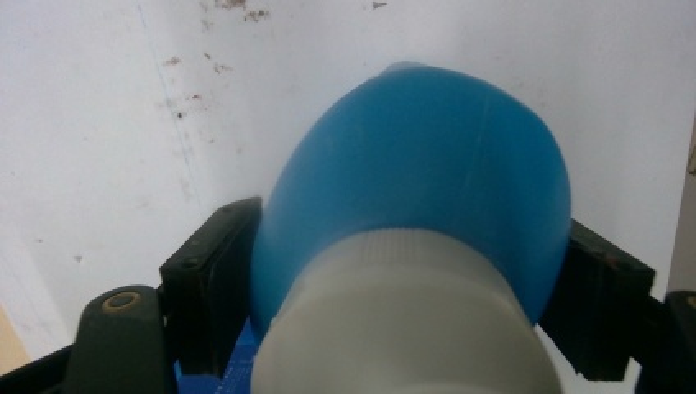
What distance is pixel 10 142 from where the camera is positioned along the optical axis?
0.23 metres

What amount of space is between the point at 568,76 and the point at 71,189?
31.7cm

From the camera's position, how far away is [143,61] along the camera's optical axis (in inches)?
8.17

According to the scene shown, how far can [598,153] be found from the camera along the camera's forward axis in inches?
7.76

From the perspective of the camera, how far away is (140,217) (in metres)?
0.24

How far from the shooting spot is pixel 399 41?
18.9cm

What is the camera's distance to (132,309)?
64mm

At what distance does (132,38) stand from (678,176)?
320mm

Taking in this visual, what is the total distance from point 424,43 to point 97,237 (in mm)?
256

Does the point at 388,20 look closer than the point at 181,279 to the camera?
No

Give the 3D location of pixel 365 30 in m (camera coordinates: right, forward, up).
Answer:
(0.009, 0.189, 0.089)

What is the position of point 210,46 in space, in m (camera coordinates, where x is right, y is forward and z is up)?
(-0.078, 0.201, 0.085)

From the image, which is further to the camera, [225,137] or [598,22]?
[225,137]

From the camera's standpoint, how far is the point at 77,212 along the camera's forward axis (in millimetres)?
249

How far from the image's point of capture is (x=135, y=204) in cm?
24.2

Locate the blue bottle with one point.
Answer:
(427, 173)

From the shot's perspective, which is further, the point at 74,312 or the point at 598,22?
the point at 74,312

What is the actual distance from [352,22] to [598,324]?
173 mm
